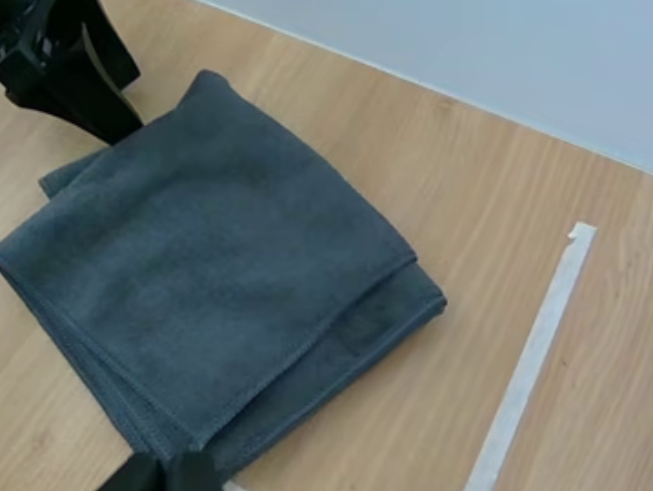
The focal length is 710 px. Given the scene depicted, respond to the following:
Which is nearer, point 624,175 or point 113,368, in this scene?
point 113,368

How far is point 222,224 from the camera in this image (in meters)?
0.388

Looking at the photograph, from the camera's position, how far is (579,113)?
0.457m

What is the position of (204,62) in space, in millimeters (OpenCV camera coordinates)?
(-86, -128, 498)

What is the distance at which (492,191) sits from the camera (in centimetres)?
45.1

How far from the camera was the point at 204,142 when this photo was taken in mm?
407

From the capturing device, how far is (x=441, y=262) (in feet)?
1.382

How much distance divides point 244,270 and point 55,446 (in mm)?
135

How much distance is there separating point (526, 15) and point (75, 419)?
1.099ft

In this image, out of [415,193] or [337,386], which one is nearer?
[337,386]

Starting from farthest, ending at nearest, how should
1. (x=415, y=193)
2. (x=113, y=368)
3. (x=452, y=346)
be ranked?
(x=415, y=193) > (x=452, y=346) > (x=113, y=368)

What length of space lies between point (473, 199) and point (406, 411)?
0.146 metres

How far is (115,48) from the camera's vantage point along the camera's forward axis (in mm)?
440

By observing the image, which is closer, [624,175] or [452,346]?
[452,346]

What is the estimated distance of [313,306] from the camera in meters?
0.364

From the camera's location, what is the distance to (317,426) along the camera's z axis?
0.362m

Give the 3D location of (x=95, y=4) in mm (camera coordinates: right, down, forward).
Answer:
(-136, -142, 412)

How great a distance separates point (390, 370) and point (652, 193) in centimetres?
20.6

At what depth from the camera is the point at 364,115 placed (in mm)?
479

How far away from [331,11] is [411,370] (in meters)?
0.248

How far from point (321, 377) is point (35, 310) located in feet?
0.530

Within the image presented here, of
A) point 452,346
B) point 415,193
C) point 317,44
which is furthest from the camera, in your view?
point 317,44

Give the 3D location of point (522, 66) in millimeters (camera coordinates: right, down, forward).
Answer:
(118, -108, 449)
